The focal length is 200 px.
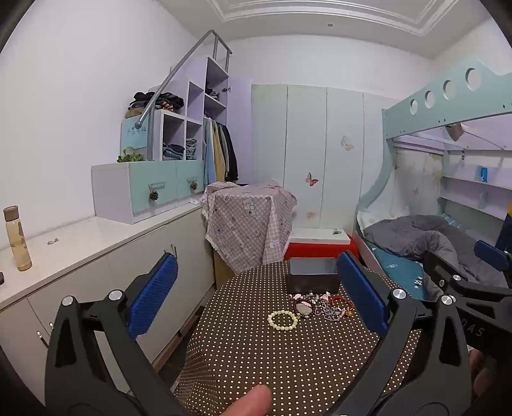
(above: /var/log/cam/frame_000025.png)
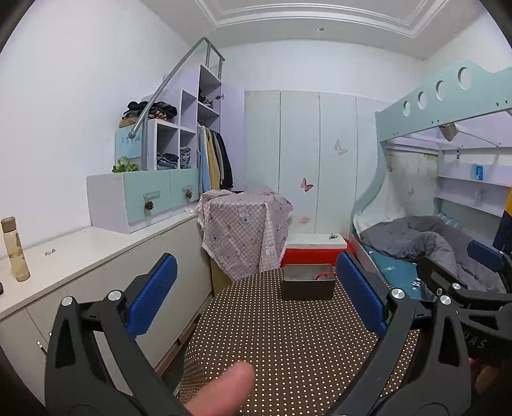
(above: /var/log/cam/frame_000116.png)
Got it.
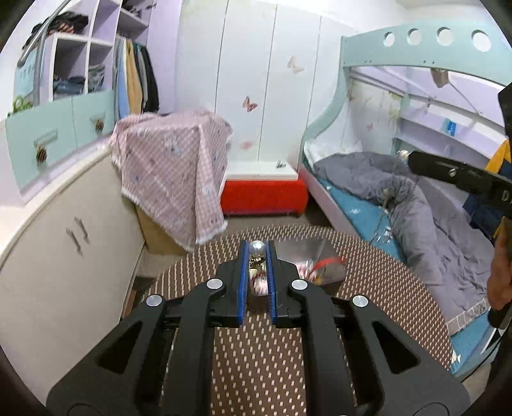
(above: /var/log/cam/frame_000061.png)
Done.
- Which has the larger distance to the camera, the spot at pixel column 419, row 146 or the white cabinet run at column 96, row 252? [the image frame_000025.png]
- the spot at pixel column 419, row 146
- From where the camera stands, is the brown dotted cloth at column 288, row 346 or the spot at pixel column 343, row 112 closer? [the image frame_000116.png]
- the brown dotted cloth at column 288, row 346
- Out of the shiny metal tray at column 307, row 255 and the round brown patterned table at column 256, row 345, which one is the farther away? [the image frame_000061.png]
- the shiny metal tray
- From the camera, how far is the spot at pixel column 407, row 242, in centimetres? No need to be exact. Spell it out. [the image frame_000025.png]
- one hundred twelve centimetres
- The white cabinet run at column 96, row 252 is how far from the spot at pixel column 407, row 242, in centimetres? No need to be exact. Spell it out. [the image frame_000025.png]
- one hundred seventy-seven centimetres
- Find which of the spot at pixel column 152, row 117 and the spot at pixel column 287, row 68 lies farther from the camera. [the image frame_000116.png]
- the spot at pixel column 287, row 68
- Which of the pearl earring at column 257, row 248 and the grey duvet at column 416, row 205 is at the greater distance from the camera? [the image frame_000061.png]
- the grey duvet
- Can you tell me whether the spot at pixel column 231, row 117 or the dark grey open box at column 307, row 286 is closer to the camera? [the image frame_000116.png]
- the dark grey open box at column 307, row 286
